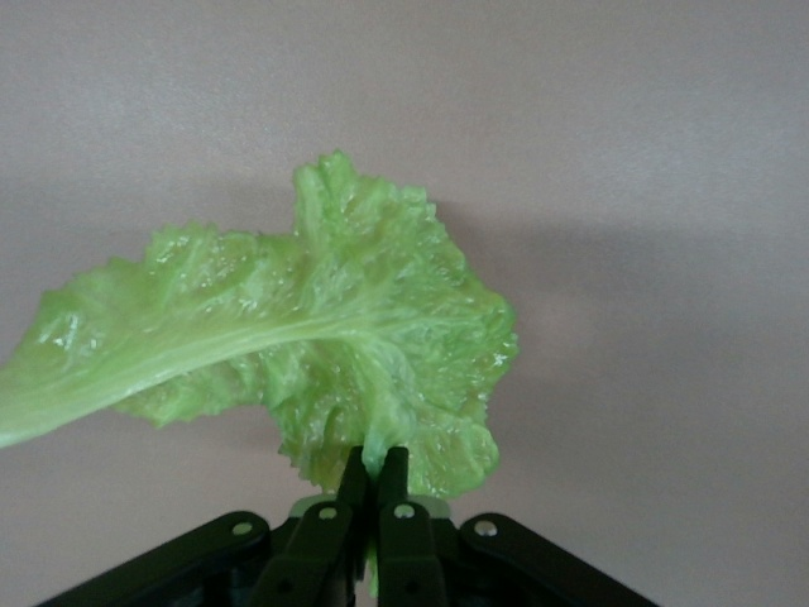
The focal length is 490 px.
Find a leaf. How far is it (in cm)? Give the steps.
Position in the image: (305, 342)
Edge pixels: (65, 285), (516, 345)
Span in pixels = √((516 - 65)² + (345 - 285)²) = 455 px
Real span ≈ 13.2 cm
Distance from the camera = focal length · real span / span in pixels = 490 · 13.2 / 455 = 14.2 cm
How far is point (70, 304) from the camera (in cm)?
11.8
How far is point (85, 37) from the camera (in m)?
0.200
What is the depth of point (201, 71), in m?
0.205
